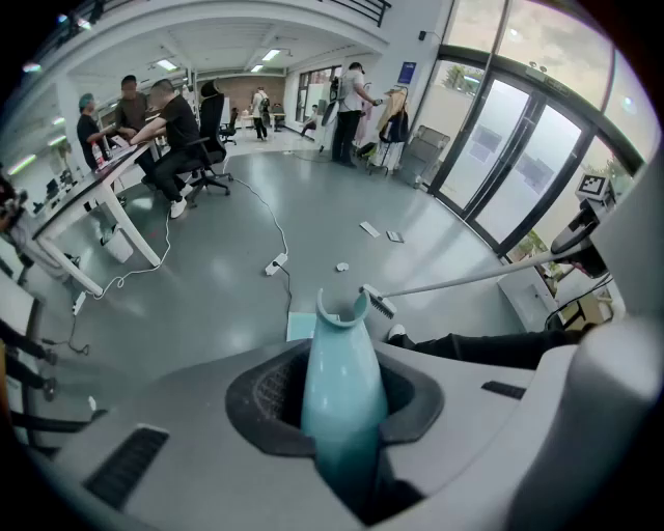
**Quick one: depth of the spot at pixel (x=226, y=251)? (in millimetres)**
1054 mm or so.

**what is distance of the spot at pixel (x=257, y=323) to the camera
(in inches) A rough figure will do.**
32 in.

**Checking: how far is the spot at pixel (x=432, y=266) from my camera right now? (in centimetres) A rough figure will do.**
Around 140 cm.

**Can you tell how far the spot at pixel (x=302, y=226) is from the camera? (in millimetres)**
1351 mm.

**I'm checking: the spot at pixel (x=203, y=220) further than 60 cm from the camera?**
Yes

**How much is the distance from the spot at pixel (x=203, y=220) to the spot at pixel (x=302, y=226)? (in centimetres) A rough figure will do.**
Roughly 94 cm.

